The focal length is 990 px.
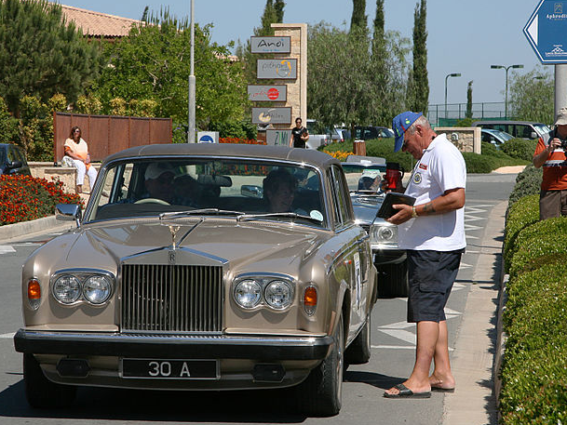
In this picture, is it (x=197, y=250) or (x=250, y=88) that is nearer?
(x=197, y=250)

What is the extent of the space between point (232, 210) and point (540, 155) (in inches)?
187

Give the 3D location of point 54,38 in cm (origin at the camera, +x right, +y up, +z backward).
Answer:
(-967, 735, -4179)

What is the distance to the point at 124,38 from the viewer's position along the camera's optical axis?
48719 millimetres

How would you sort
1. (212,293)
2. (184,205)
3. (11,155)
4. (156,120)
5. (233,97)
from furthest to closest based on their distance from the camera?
(233,97), (156,120), (11,155), (184,205), (212,293)

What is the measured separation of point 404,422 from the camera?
19.8ft

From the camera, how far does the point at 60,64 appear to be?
42318 mm

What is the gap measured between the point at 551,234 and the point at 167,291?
214 inches

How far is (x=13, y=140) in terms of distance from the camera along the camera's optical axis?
37844 mm

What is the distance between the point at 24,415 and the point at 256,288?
1.73 meters

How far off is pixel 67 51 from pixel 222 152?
37560 millimetres

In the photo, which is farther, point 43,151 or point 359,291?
point 43,151

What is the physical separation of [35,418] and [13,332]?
3.10 meters

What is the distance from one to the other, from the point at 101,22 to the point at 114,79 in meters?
23.1

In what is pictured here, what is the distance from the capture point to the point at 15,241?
678 inches

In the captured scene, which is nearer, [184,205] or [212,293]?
[212,293]

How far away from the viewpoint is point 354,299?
6.60 m

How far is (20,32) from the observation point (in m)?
41.3

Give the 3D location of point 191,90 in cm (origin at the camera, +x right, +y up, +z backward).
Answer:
(-360, 476, -3853)

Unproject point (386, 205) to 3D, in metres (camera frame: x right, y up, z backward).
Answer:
(0.66, 0.05, -6.30)

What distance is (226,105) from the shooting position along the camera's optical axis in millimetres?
47761

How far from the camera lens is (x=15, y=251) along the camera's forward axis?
51.0 ft

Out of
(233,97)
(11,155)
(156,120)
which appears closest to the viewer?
(11,155)
